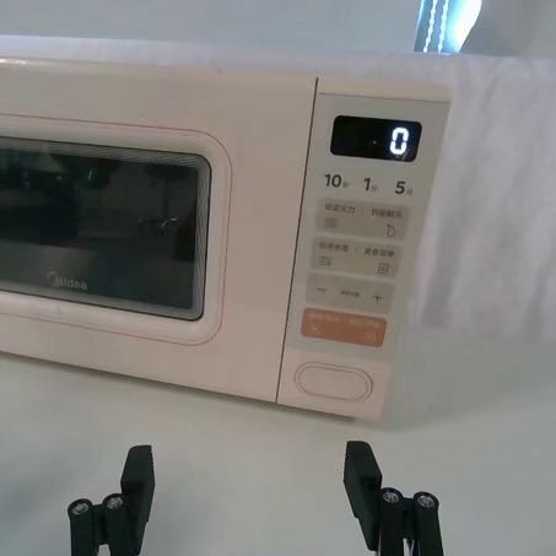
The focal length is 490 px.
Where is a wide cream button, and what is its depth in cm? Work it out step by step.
Position in the image: (334, 379)
Edge pixels: (296, 377), (372, 387)
Size in pixels = √((372 − 296)² + (387 − 377)²) = 77 px
True size ≈ 5.7 cm
Depth = focal length × true size ÷ size in pixels = 490 × 5.7 ÷ 77 = 36.3 cm
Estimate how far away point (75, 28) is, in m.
0.750
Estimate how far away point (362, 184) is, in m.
0.305
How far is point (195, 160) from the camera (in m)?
0.325
